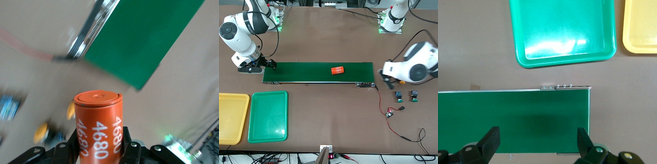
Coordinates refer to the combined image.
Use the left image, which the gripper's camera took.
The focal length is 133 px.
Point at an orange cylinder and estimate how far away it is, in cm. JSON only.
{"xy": [99, 123], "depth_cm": 10.6}
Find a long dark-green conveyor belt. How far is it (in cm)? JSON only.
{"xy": [143, 38], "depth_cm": 25.9}
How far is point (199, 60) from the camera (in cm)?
42.7
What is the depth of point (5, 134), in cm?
32.1
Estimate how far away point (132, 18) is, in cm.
23.8
